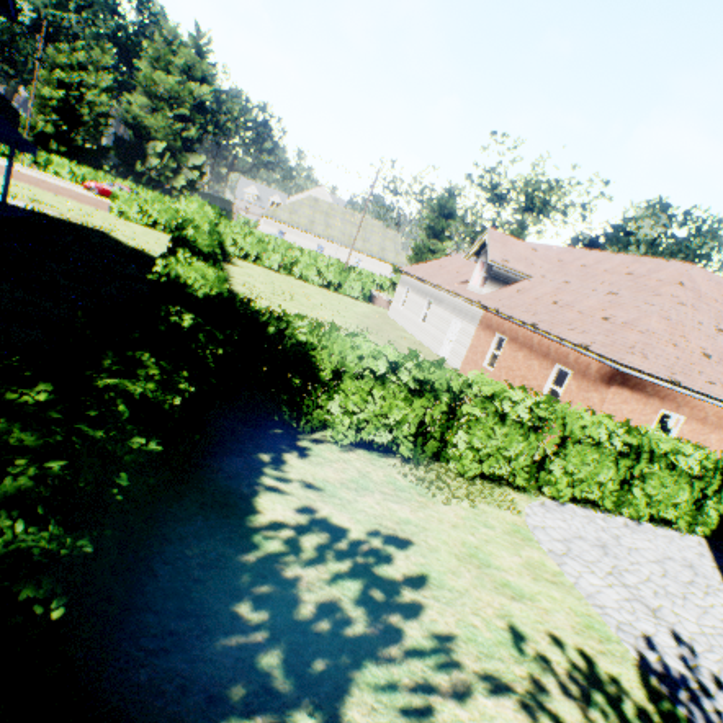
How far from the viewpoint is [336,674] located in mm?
4990

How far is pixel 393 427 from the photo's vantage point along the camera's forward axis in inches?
421

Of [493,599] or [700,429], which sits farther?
[700,429]

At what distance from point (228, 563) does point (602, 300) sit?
18.9 metres

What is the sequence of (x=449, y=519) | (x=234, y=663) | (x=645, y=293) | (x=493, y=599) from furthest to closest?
(x=645, y=293) > (x=449, y=519) > (x=493, y=599) > (x=234, y=663)

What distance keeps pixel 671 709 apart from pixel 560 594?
2073 millimetres

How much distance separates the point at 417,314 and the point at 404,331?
1348mm

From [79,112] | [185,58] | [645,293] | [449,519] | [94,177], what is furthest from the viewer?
[185,58]

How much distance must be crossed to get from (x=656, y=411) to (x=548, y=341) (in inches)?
183

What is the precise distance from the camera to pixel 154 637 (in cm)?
471

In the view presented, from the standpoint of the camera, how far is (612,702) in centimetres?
598

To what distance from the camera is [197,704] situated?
13.8ft

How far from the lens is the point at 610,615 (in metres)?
7.96

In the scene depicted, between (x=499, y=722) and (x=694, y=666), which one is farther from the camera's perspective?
(x=694, y=666)

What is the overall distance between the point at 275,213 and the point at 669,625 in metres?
62.6

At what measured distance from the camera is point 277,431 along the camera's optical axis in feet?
34.5

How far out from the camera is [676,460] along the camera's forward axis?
12.7m

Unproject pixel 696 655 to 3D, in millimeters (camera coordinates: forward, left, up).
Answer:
(7689, -5168, -4540)

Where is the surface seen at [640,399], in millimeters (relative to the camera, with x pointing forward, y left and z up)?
(16221, -8747, -1237)

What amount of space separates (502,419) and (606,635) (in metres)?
4.89

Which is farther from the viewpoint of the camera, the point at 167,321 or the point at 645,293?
the point at 645,293

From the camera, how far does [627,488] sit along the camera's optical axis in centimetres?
1287

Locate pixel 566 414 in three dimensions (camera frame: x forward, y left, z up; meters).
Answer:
(11.69, -4.64, -1.22)
